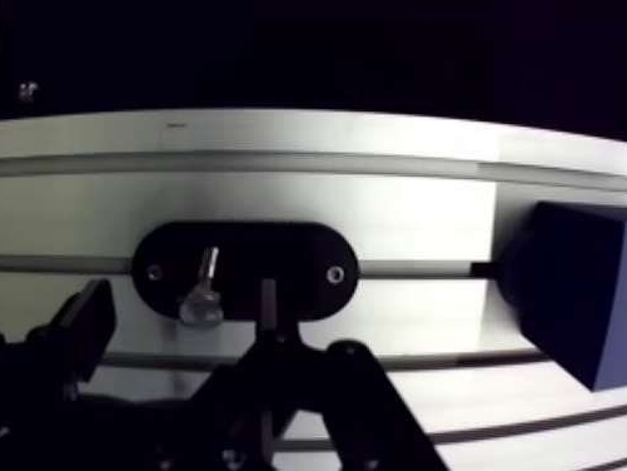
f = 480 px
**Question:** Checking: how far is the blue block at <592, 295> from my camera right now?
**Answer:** 183 mm or so.

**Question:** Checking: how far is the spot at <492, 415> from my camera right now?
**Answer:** 252 mm or so.

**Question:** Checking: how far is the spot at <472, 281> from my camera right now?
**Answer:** 235 mm or so.

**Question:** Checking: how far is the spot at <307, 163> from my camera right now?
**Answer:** 223 mm or so.

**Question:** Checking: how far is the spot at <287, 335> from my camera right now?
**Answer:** 134 mm or so.

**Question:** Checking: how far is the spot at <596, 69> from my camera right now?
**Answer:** 225 mm or so.

